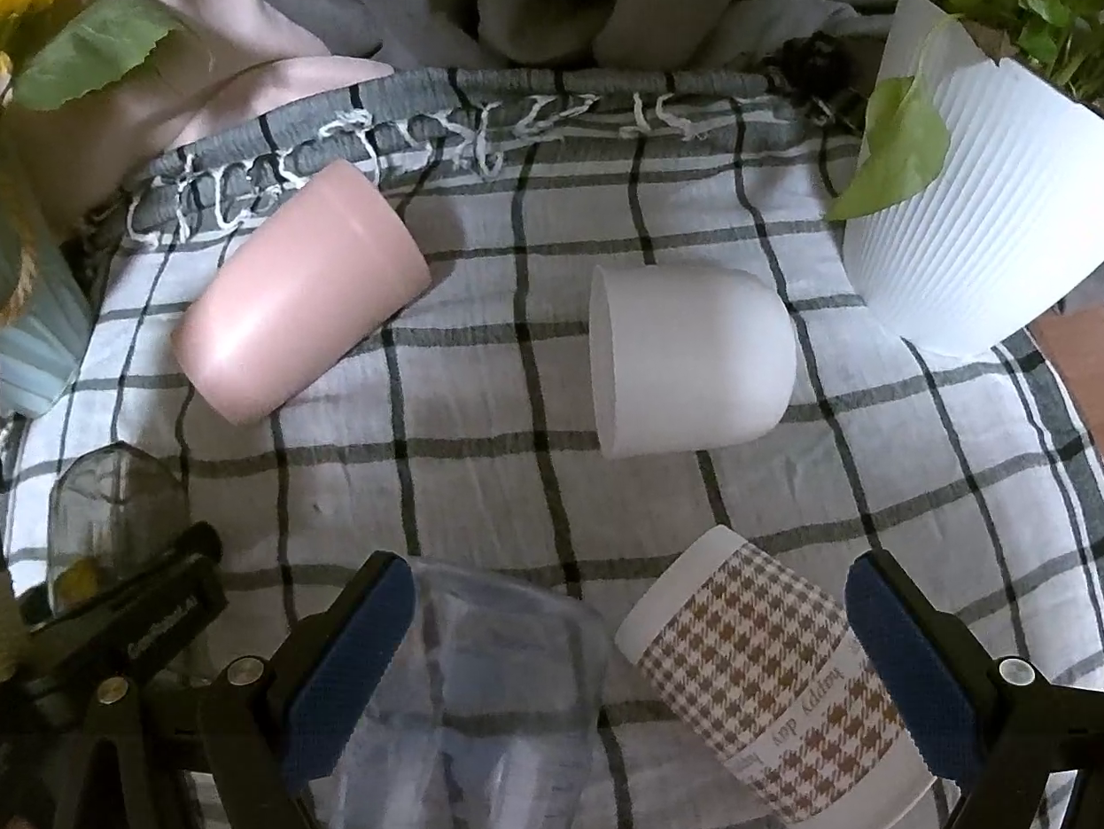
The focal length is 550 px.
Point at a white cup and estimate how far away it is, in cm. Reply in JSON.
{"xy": [691, 349], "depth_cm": 16.5}
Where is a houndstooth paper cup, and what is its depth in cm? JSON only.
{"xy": [755, 658], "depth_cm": 12.5}
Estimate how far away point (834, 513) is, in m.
0.203
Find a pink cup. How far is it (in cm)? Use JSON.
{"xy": [332, 265], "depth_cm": 18.3}
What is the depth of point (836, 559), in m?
0.193
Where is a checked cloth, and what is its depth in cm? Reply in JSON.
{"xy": [450, 437], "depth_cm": 21.0}
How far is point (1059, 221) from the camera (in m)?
0.144
